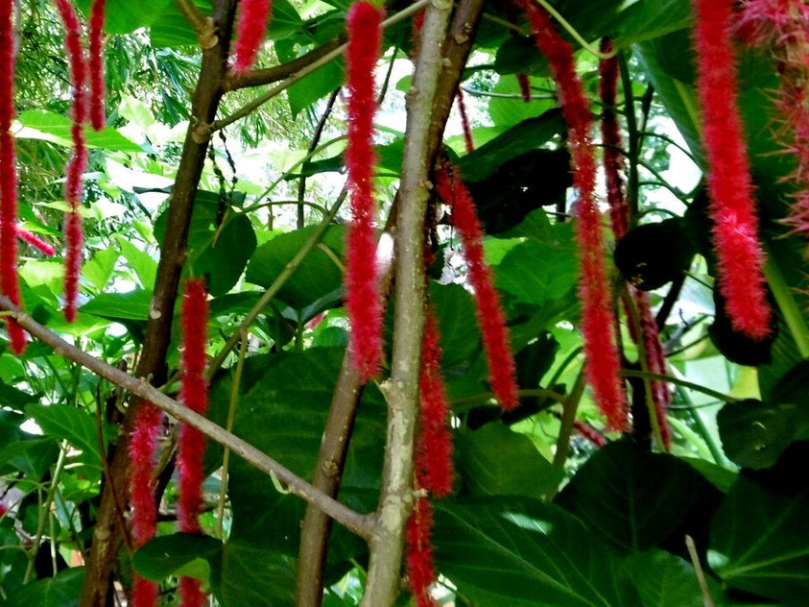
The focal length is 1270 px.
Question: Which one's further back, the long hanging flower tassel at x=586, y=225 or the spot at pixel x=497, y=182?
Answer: The spot at pixel x=497, y=182

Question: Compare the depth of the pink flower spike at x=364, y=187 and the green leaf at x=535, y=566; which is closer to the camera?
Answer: The pink flower spike

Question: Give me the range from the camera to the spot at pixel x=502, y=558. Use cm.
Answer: About 85.6 cm

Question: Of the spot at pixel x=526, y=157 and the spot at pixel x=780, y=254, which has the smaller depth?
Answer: The spot at pixel x=780, y=254

